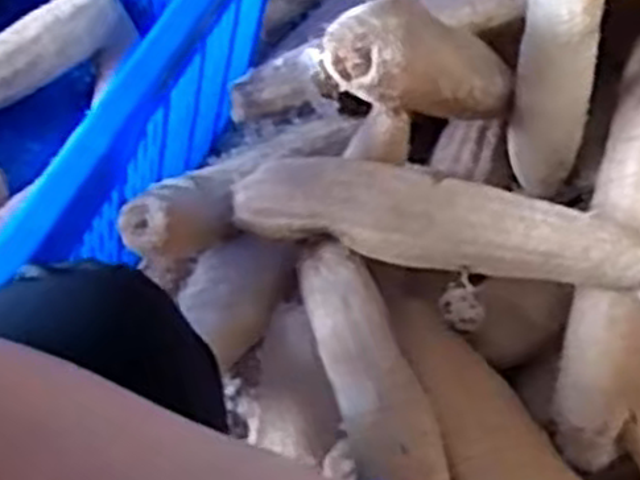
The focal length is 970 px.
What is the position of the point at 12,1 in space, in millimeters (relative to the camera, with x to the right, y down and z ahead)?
(-344, -267, 1064)

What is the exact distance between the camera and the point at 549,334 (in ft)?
2.778

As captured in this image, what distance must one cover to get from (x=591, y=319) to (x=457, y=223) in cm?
13.1

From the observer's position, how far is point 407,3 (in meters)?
0.751

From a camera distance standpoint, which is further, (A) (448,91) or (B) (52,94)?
(B) (52,94)

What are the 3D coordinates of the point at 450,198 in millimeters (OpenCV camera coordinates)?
(99, -32, 743)

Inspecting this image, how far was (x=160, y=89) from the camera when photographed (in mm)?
600

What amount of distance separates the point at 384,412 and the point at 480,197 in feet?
0.598

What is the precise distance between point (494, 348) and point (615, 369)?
5.16 inches

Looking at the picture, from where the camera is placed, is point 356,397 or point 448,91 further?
point 448,91

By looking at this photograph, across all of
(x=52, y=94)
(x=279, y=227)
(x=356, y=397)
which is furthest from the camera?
(x=52, y=94)

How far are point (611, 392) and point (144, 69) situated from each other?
419mm

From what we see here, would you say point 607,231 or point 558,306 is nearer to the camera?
point 607,231

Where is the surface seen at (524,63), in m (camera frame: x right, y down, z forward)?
(0.182, -0.157, 0.874)

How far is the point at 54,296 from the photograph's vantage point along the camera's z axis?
0.462 m

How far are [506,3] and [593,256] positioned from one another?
28.3 cm

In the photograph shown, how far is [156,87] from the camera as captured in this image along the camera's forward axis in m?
0.597

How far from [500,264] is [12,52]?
53.1 cm

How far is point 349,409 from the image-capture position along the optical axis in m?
0.696

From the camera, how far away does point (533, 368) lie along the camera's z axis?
0.861 meters

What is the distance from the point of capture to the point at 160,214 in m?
0.739

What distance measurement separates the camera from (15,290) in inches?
18.22

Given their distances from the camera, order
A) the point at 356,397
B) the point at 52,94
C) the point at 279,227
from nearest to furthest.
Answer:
1. the point at 356,397
2. the point at 279,227
3. the point at 52,94
